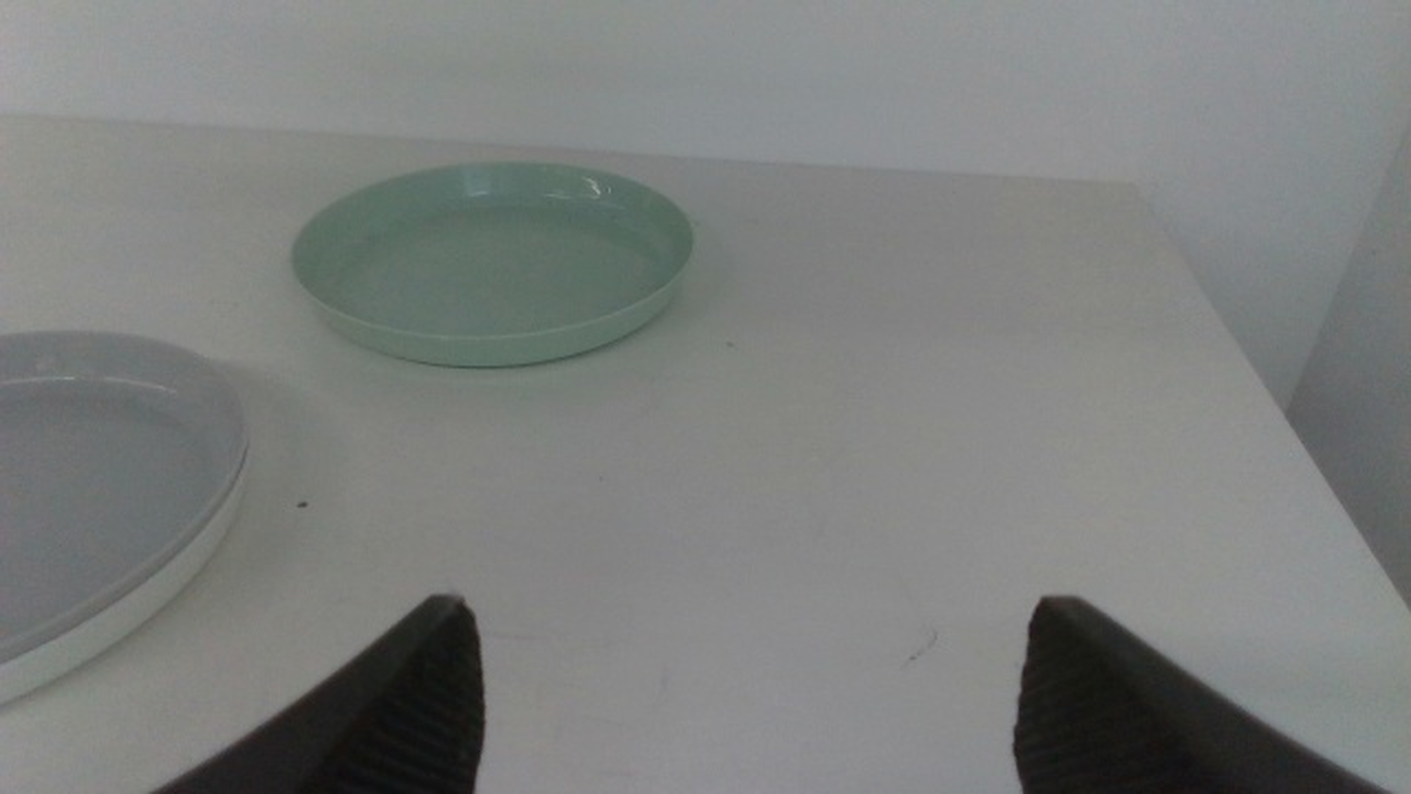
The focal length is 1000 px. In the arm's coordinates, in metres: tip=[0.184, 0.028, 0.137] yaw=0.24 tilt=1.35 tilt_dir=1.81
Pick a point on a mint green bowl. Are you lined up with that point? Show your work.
Mint green bowl: at (492, 263)
Spot straight below the gripper: below the image
Offset right in the image ≈ -0.111 m
Offset up in the image ≈ 0.360 m
Image right, in the arm's axes = (cos(yaw), sin(yaw)) = (cos(0.24), sin(0.24)) = (0.971, 0.238)
Image up, in the arm's axes = (-sin(yaw), cos(yaw)) = (-0.238, 0.971)
Move = offset right × image right + offset up × image up = -0.111 × (0.971, 0.238) + 0.360 × (-0.238, 0.971) = (-0.193, 0.323) m
Goal = tip + move = (0.184, 0.028) + (-0.193, 0.323) = (-0.009, 0.351) m
Length of the move = √((-0.193)² + 0.323²) = 0.376 m
Lined up (within 0.02 m)? 0.376 ≥ 0.02, so no
